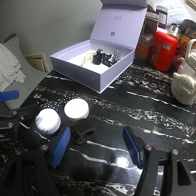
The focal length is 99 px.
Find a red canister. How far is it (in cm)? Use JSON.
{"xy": [163, 51], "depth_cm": 26.9}
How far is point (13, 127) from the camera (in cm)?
7.2
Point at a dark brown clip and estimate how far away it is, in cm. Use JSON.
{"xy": [83, 131], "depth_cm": 14.3}
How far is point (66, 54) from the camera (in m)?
0.351
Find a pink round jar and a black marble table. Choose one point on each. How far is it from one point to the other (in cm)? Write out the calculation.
Pink round jar: at (76, 109), depth ≈ 19.6 cm
Black marble table: at (153, 118), depth ≈ 19.8 cm
Gap in the image plane ≈ 17.2 cm
Depth gap = 19.8 - 19.6 = 0.2 cm
Straight-line distance = sqrt(gap in the image plane^2 + depth gap^2) = sqrt(17.2^2 + 0.2^2) = 17.2 cm
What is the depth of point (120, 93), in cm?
25.1
